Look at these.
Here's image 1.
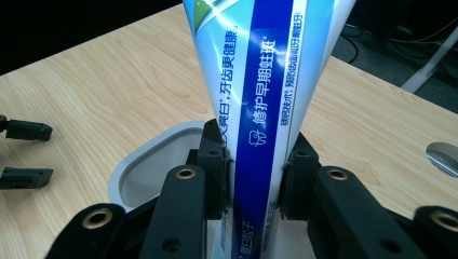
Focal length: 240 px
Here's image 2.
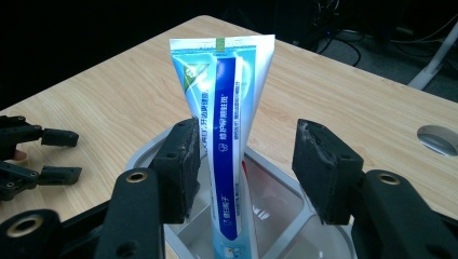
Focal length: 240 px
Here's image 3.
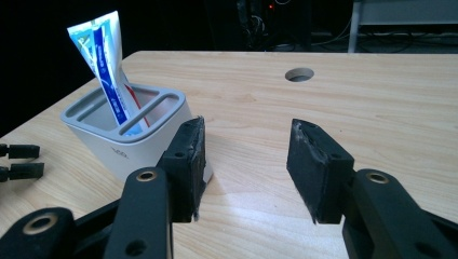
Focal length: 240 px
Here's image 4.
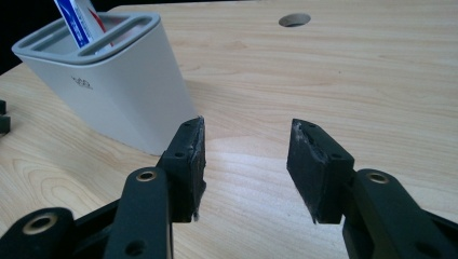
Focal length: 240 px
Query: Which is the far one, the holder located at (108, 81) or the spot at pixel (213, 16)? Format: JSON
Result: {"result": "spot at pixel (213, 16)"}
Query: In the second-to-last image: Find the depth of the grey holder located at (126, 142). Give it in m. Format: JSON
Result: {"result_m": 0.192}
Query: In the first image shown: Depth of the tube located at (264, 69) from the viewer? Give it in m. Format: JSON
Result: {"result_m": 0.072}
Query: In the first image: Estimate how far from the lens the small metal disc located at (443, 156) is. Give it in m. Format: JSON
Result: {"result_m": 0.280}
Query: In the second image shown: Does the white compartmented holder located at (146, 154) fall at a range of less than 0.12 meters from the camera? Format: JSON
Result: {"result": false}
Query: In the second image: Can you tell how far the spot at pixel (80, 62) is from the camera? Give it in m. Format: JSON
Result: {"result_m": 0.744}
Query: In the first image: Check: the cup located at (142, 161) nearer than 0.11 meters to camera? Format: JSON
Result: {"result": false}
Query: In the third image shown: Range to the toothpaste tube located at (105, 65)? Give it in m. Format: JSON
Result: {"result_m": 0.230}
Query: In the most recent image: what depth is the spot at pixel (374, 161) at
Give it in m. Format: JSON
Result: {"result_m": 0.185}
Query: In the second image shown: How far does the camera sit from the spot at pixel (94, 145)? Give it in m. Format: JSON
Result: {"result_m": 0.330}
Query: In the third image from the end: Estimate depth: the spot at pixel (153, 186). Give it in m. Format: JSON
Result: {"result_m": 0.065}
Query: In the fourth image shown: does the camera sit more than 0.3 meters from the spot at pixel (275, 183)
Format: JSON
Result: {"result": false}
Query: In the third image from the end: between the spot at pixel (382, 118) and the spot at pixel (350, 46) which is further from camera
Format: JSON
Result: {"result": "spot at pixel (350, 46)"}
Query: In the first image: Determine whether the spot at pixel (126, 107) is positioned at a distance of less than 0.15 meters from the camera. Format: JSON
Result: {"result": false}
